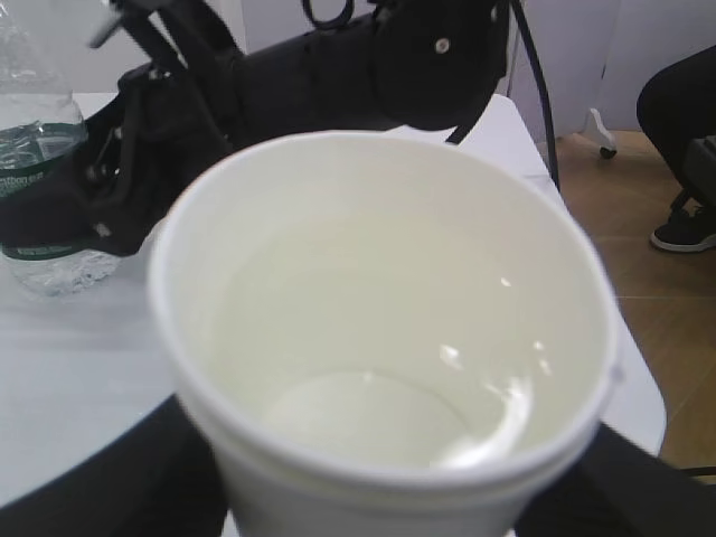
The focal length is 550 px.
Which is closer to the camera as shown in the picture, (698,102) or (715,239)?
(698,102)

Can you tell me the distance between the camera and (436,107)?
0.265 meters

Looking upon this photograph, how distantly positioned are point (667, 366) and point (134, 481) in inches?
57.96

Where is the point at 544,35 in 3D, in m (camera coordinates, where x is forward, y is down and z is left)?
(1.968, -0.763, -0.660)

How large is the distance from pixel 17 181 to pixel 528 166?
35.3 cm

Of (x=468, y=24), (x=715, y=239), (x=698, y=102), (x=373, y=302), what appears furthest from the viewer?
(x=715, y=239)

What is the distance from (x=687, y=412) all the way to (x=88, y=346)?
4.233ft

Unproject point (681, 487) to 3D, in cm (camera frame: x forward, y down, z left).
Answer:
(7.0, 3.0, -4.1)

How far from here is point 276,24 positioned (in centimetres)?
179.2

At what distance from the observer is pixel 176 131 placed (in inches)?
10.29

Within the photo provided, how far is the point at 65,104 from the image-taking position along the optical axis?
0.896ft

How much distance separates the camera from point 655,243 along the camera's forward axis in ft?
5.588

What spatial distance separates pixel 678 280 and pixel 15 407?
1692 mm

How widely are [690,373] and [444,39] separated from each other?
133.2 cm

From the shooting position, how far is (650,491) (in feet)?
0.226

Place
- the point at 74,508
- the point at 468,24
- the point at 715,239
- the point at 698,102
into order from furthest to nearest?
the point at 715,239, the point at 698,102, the point at 468,24, the point at 74,508

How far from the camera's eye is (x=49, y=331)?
293 millimetres

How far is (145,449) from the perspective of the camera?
0.253ft

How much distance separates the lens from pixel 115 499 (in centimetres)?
6.7

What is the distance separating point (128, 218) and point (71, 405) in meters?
0.089

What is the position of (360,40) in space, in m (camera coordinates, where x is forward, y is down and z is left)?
(0.254, -0.096, -0.001)

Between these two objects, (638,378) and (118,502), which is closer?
(118,502)
